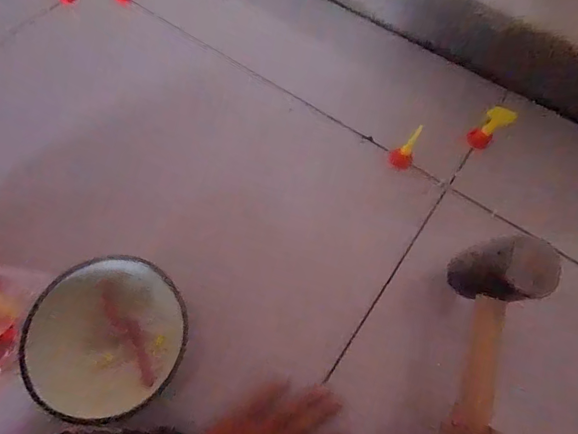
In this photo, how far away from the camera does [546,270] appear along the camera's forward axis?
14.65 inches

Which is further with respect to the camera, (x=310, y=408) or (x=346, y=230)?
(x=346, y=230)

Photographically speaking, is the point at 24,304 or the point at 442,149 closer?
the point at 24,304

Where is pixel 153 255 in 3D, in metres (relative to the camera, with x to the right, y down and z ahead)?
(-0.195, 0.055, 0.514)

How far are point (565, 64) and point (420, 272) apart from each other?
40.5 centimetres

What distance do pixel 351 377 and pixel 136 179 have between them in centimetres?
45.1

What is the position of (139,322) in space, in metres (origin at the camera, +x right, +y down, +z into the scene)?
(-0.192, 0.136, 0.460)

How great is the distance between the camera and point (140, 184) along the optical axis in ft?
1.848

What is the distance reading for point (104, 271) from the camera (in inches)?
17.34

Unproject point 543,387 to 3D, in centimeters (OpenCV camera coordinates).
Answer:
(36.5, 24.6, 57.2)

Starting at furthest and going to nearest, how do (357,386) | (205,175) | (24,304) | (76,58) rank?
(76,58) → (205,175) → (357,386) → (24,304)

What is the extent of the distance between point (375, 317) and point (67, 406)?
44.0 centimetres

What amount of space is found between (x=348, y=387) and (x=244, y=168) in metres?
0.390

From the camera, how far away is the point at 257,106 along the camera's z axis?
66.5cm

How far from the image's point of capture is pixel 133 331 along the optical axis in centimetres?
45.8

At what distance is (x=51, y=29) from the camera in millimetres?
715

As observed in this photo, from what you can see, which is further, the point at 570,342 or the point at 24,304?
the point at 570,342

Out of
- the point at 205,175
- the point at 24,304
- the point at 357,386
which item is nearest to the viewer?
the point at 24,304

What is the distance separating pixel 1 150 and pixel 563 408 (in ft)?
3.739

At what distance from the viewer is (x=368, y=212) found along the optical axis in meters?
0.632

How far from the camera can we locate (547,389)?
1.867ft

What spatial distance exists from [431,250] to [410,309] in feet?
0.314

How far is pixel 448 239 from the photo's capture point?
23.09 inches
